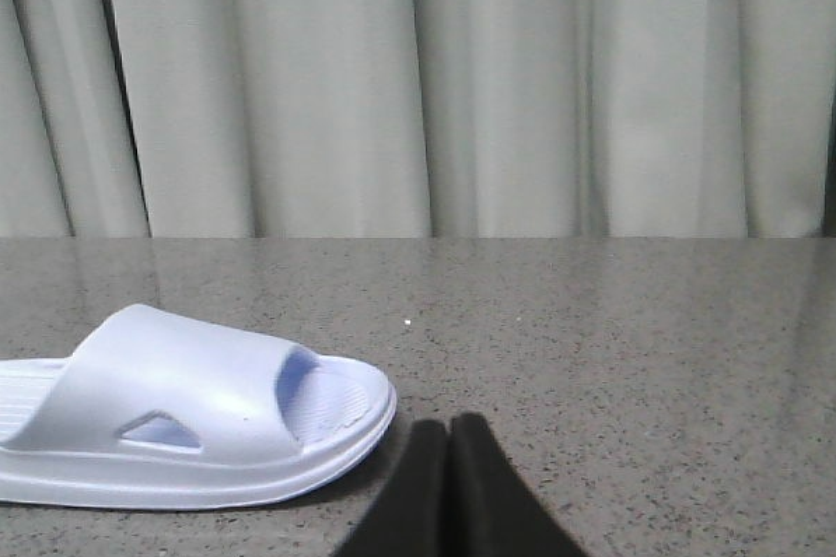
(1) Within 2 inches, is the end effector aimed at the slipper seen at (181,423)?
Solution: No.
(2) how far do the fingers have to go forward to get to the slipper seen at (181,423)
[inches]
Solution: 5.1
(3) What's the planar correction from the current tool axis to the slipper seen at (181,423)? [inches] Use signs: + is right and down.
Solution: (-4.0, 2.8)
